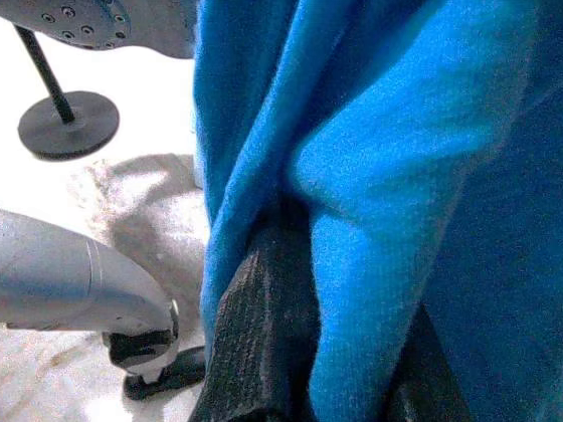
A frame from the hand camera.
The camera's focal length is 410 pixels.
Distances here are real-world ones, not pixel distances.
How much is the distance from the point at [365, 41] to the point at [312, 125]? Answer: about 16mm
how far is it the point at [306, 248] to the point at [88, 246] Answer: about 379mm
What's the range from the camera to the point at [286, 46]? Answer: about 67mm
The point at [88, 246] is how far from the camera? Answer: about 396mm
